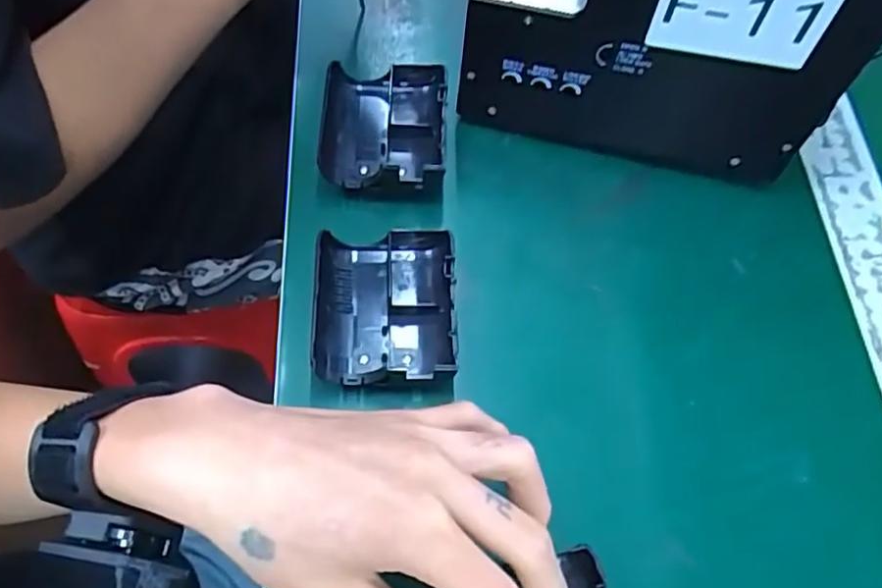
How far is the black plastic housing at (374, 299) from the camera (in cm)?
32.5
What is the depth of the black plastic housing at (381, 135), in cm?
36.8
